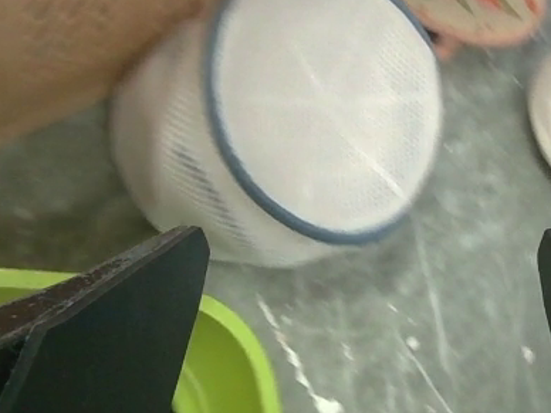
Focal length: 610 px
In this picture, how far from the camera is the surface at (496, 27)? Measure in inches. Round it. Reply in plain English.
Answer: Seen from the camera, the surface at (496, 27) lies at a depth of 20 in.
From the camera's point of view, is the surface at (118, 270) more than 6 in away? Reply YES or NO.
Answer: NO
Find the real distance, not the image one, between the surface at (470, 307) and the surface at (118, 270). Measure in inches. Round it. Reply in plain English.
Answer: Measured point to point, the surface at (470, 307) and the surface at (118, 270) are 16 in apart.
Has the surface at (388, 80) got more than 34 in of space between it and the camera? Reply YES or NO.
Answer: NO
